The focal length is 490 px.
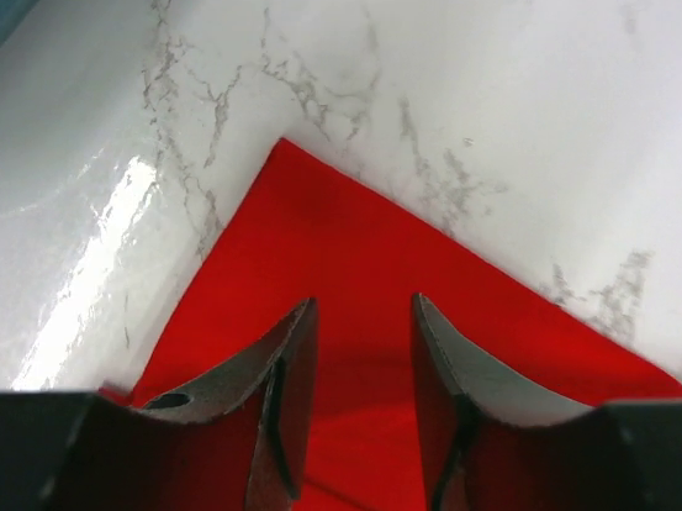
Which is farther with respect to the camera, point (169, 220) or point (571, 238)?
point (571, 238)

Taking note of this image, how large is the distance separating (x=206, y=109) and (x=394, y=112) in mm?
70

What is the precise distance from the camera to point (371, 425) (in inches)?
8.46

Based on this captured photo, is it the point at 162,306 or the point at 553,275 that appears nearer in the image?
the point at 162,306

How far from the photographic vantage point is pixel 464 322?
212 millimetres

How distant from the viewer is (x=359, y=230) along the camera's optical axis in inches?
7.62

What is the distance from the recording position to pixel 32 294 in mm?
175

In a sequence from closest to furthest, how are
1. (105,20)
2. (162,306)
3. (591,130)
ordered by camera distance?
(105,20) < (162,306) < (591,130)

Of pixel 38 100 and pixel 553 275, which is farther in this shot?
pixel 553 275

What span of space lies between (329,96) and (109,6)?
79 mm

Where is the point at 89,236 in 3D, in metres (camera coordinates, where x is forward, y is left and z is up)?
(0.175, 0.089, 0.007)

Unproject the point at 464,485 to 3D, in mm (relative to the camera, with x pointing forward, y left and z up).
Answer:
(68, -17, -33)

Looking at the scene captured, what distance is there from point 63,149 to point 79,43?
35 millimetres

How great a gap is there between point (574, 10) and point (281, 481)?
0.685ft

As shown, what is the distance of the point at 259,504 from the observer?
0.242ft

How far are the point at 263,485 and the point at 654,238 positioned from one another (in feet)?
0.75

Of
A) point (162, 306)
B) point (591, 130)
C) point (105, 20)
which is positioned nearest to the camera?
point (105, 20)

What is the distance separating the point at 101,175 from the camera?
17.2cm

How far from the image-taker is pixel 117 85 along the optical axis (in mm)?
167

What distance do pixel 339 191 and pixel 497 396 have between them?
0.13m

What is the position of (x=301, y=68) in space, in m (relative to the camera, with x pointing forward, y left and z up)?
(0.178, 0.014, 0.069)

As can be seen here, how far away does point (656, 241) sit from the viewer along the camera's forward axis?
0.745ft

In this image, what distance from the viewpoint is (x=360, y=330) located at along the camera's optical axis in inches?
8.01
